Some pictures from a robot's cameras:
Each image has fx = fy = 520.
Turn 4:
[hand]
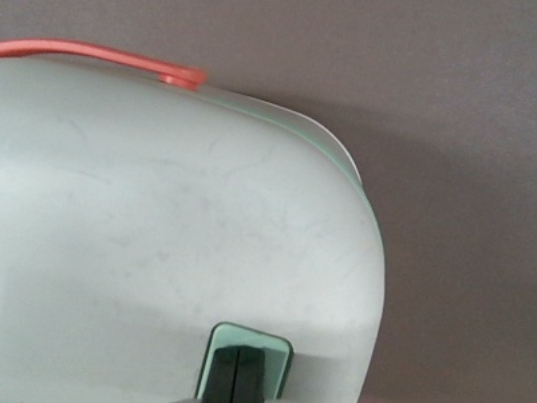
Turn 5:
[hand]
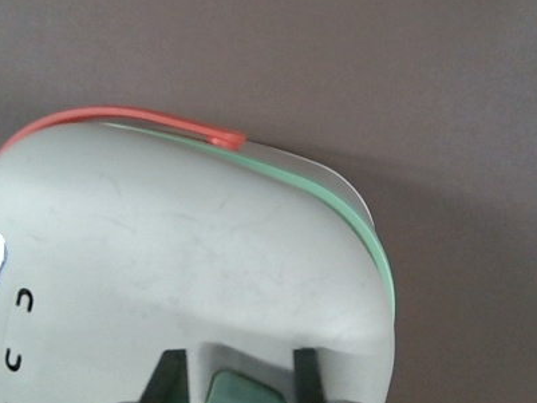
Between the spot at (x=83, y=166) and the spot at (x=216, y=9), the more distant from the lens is the spot at (x=216, y=9).
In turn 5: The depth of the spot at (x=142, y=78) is 36.9cm.
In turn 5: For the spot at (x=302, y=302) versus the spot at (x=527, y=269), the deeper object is the spot at (x=527, y=269).
